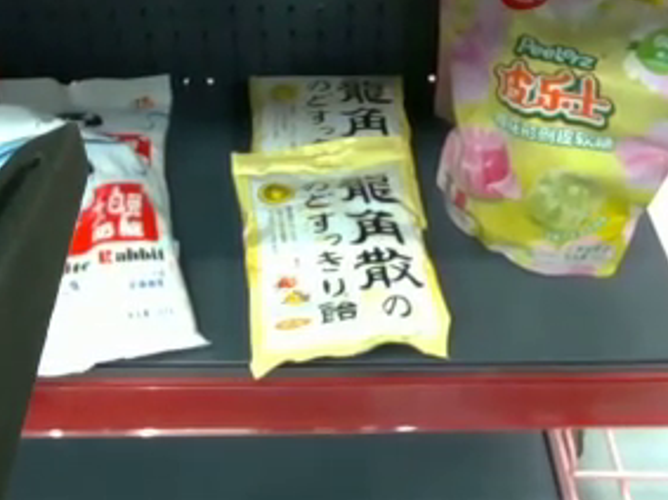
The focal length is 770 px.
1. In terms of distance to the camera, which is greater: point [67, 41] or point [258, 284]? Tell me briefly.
Looks like point [67, 41].
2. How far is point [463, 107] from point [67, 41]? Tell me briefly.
Roughly 13.0 in in a straight line.
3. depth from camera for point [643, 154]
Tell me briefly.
Point [643, 154] sits about 18.4 in away.
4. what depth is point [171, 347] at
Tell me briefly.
The camera is 18.9 in from point [171, 347].
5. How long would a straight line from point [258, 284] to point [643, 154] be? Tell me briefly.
roughly 10.0 in
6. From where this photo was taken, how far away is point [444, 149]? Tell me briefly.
It's about 22.6 in away.
